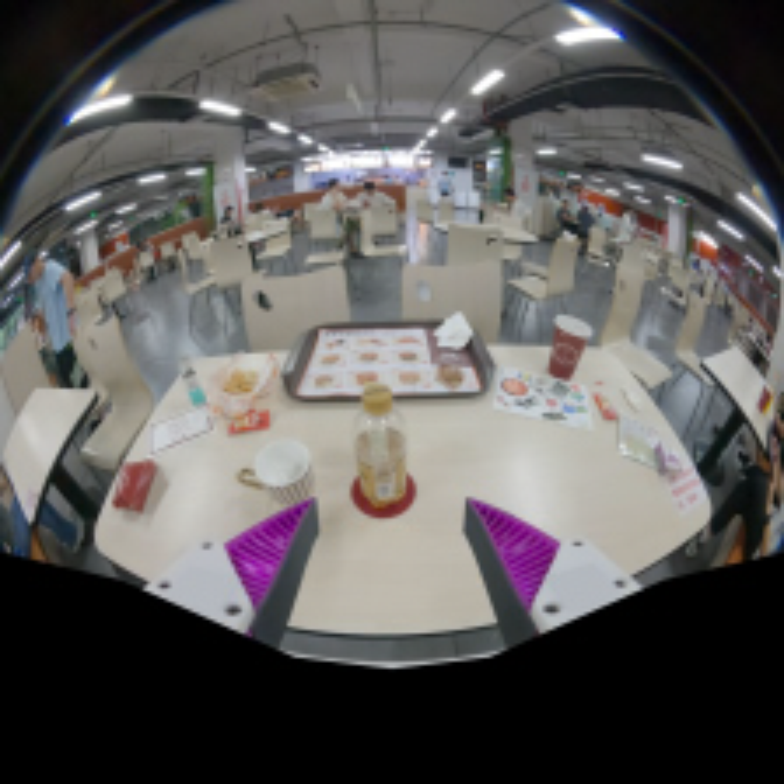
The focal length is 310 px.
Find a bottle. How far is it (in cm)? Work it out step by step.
Location: (379, 432)
Endpoints: (355, 446), (404, 446)
Span in the image = 404 - 355 = 49 px
Real span ≈ 5.0 cm
Depth = focal length * real span / span in the image = 310 * 5.0 / 49 = 31.6 cm
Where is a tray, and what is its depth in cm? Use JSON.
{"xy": [474, 355], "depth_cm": 64.6}
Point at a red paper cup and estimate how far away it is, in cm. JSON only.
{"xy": [568, 337], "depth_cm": 53.5}
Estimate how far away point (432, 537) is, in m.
0.353
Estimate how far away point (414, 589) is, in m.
0.298
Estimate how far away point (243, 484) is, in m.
0.411
